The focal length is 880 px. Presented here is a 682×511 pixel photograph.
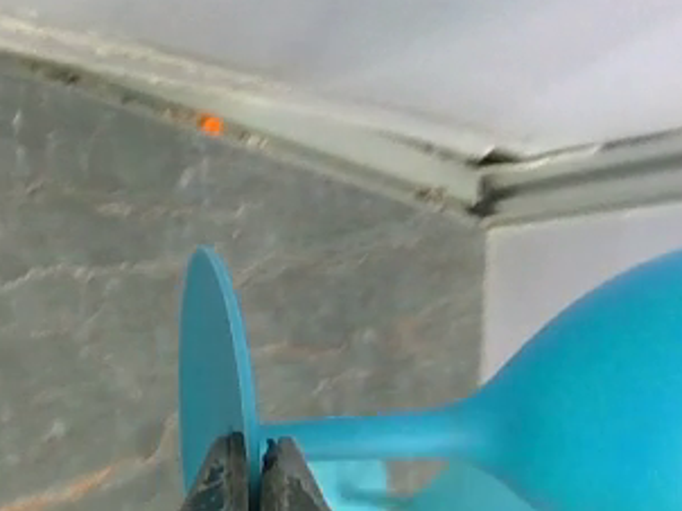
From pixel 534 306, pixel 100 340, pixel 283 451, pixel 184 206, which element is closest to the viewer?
pixel 283 451

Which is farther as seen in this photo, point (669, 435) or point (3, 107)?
point (3, 107)

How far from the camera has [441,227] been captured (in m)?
0.507

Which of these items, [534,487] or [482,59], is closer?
[534,487]

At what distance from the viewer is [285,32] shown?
352 millimetres

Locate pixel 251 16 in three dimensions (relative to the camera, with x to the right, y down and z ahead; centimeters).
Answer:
(-3.4, -8.7, 33.8)

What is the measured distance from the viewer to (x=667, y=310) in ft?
0.576

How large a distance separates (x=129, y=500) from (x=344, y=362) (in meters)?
0.137

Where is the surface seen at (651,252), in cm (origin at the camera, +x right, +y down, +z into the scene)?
(17.4, 0.0, 51.5)

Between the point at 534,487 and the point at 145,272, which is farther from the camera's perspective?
the point at 145,272

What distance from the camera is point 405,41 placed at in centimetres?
36.5

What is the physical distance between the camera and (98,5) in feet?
1.053

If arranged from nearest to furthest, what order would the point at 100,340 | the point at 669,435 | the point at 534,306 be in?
the point at 669,435 < the point at 100,340 < the point at 534,306

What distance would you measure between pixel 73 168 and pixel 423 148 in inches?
8.80

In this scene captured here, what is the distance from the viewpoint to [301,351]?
1.386ft

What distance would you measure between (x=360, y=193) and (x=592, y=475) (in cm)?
30.7

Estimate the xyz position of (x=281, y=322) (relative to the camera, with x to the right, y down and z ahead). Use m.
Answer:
(-0.029, 0.032, 0.415)

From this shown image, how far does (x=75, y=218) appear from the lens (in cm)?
34.6

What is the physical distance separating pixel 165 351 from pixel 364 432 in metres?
0.217

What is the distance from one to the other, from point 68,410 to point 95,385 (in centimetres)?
1.5

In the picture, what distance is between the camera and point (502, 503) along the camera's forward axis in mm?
320

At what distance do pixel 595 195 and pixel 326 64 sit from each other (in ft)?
0.694

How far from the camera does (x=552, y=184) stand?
1.774 feet
